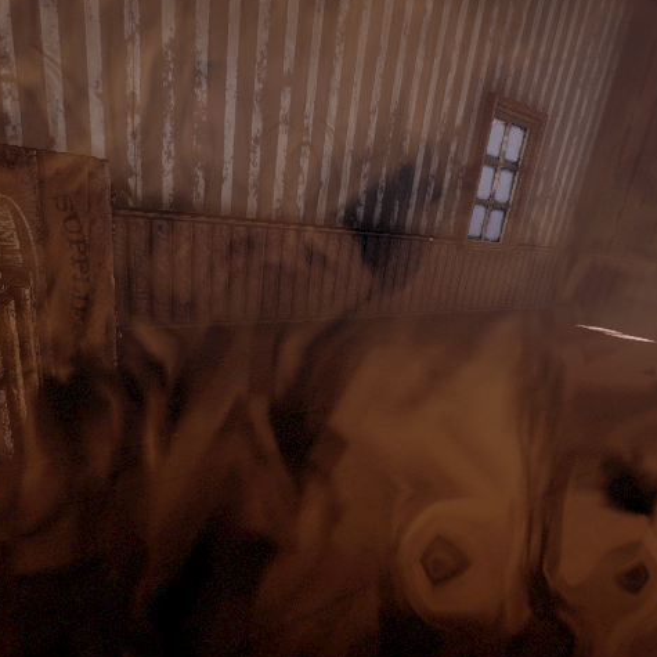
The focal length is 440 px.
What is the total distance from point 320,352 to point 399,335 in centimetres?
105

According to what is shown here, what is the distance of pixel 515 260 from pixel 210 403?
16.2 ft

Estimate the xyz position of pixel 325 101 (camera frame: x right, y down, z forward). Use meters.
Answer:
(-0.03, -1.80, 3.75)

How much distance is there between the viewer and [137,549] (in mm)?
1235

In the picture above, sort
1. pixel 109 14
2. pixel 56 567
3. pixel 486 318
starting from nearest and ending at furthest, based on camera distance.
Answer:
pixel 56 567, pixel 109 14, pixel 486 318

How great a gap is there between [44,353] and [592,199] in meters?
6.77

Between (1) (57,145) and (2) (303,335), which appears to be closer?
(1) (57,145)

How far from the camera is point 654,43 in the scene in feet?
19.0

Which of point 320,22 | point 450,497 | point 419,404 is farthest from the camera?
point 320,22

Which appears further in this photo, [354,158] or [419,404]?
[354,158]

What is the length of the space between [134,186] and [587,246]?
5.93 m

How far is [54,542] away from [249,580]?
0.59 m

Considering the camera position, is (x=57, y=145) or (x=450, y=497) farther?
(x=57, y=145)

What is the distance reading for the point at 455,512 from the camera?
162 cm

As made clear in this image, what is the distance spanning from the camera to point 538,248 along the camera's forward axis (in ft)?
20.2

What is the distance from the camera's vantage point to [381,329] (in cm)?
421

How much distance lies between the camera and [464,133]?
15.7ft

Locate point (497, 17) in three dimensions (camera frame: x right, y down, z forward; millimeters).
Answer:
(1611, -2962, 4611)

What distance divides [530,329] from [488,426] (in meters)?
2.91

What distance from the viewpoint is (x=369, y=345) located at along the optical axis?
366cm

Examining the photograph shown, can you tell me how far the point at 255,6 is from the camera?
3.23 meters

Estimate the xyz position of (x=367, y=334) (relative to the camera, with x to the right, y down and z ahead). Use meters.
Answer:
(0.34, 0.07, 4.00)

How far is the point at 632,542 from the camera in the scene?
1581mm
